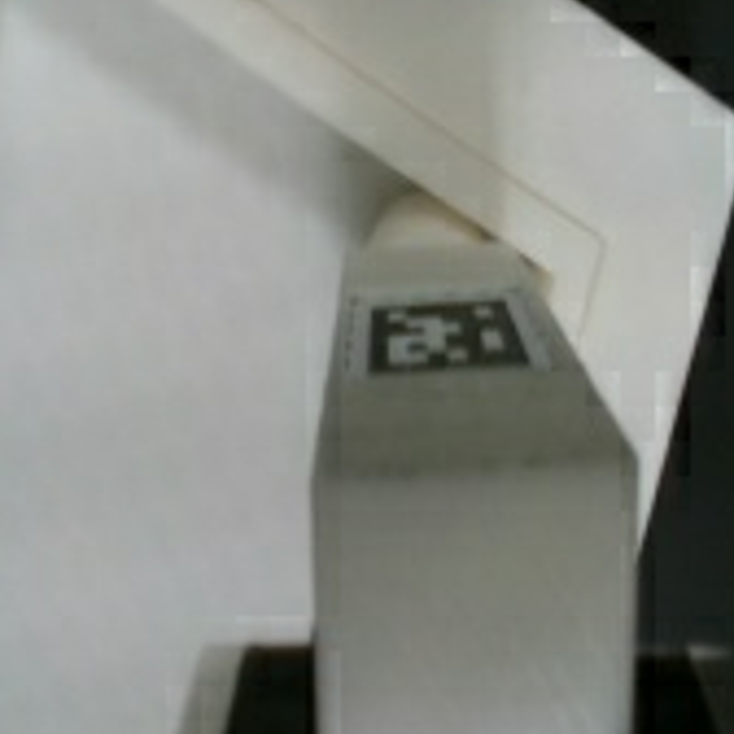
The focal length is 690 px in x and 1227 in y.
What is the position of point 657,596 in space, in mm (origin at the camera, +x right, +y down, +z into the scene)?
(70, 31, 164)

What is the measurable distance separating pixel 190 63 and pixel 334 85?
42mm

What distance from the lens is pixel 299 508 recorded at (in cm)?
16.4

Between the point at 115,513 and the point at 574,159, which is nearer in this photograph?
the point at 574,159

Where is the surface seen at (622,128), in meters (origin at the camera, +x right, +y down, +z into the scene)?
(0.046, -0.024, 0.120)

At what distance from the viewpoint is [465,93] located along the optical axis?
0.397ft

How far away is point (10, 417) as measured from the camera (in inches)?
6.48

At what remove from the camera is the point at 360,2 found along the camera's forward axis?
0.12 meters

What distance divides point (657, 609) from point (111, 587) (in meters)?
0.13

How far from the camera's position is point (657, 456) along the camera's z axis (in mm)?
128

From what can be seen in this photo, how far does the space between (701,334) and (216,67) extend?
113 millimetres

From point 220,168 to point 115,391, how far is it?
1.51 inches

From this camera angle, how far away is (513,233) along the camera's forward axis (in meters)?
0.12

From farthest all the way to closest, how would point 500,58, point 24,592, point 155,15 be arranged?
1. point 24,592
2. point 155,15
3. point 500,58

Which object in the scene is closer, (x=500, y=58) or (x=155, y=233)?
(x=500, y=58)

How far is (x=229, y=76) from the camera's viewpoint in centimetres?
14.9

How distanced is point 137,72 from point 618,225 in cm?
10.1

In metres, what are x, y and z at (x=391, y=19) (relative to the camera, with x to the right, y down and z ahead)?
(0.004, -0.034, 0.120)

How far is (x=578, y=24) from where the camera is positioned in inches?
4.64

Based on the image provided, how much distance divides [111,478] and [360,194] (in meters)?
0.07

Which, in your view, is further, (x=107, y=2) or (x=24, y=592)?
(x=24, y=592)

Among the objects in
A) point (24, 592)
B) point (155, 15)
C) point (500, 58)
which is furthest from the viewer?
point (24, 592)

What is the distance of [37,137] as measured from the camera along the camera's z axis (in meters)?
0.15
